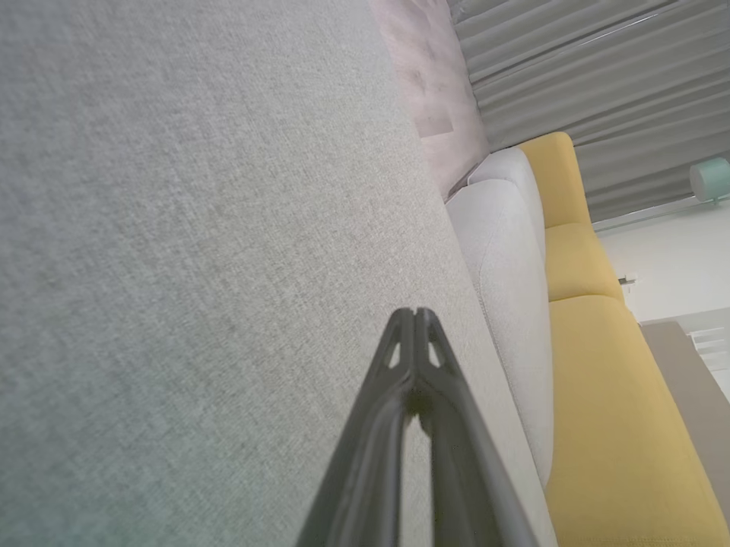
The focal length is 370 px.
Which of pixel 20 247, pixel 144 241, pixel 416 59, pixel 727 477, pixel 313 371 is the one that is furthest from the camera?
pixel 416 59

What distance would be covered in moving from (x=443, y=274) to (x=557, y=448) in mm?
841

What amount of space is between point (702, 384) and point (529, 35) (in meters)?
2.964

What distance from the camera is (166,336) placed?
0.122 metres

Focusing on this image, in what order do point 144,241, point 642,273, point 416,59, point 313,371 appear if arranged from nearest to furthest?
point 144,241 → point 313,371 → point 416,59 → point 642,273

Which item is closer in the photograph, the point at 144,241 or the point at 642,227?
the point at 144,241

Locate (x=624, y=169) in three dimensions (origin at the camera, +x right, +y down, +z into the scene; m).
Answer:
(2.245, -0.911, 3.001)

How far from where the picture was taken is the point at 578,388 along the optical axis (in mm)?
1055

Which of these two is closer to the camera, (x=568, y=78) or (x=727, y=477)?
(x=727, y=477)

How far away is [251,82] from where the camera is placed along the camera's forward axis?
17.8cm

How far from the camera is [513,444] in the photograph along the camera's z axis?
389 mm

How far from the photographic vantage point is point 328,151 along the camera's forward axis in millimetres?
213

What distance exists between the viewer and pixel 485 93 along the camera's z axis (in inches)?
128.13

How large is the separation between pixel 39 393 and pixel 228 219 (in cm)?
7.8

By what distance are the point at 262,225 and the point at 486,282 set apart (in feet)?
1.834

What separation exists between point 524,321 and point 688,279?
1815 mm

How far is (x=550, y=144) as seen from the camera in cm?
249.8

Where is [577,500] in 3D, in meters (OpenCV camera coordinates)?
(0.469, 0.506, 0.746)

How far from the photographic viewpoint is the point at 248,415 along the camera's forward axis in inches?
5.40

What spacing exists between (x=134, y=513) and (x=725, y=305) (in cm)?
226.5

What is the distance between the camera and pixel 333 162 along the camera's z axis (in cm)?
21.5

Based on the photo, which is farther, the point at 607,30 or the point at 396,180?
the point at 607,30

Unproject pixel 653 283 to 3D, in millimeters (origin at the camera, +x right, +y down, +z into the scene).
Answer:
(1663, 55, 1953)
